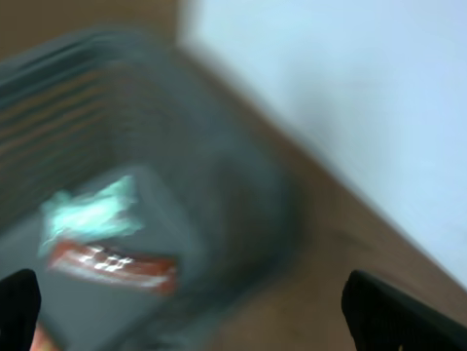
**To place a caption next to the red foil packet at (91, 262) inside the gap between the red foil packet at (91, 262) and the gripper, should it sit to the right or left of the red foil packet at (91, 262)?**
right

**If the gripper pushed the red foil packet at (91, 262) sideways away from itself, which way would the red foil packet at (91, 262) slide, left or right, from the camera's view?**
left

